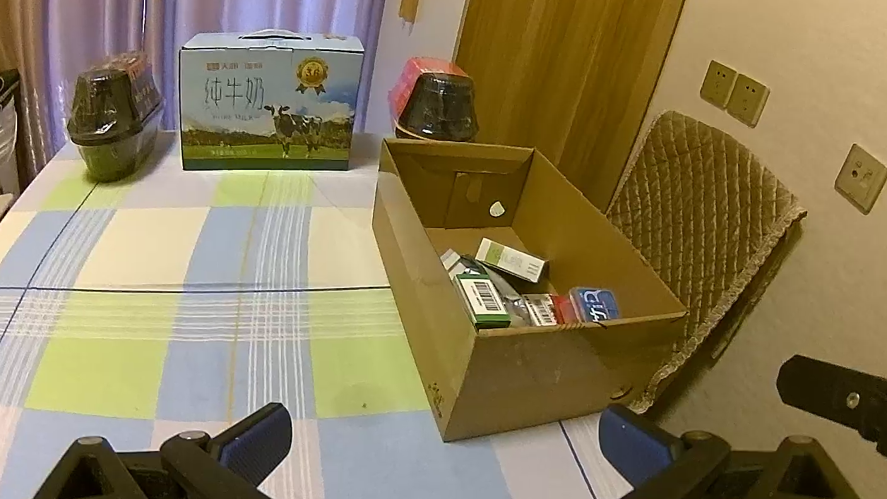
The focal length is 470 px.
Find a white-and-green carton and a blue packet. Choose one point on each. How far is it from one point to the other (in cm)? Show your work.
White-and-green carton: pixel (512, 259), depth ≈ 49.6 cm
Blue packet: pixel (595, 306), depth ≈ 45.8 cm
Difference in the image plane ≈ 9.2 cm
Depth difference = 49.6 - 45.8 = 3.8 cm
Distance = sqrt(difference in the image plane^2 + depth difference^2) = sqrt(9.2^2 + 3.8^2) = 10.0 cm
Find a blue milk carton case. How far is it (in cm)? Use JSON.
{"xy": [269, 103], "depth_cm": 62.6}
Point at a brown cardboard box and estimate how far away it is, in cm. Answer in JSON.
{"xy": [538, 372], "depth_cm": 36.0}
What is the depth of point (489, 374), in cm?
34.2
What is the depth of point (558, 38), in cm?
84.3
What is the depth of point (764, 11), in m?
0.644
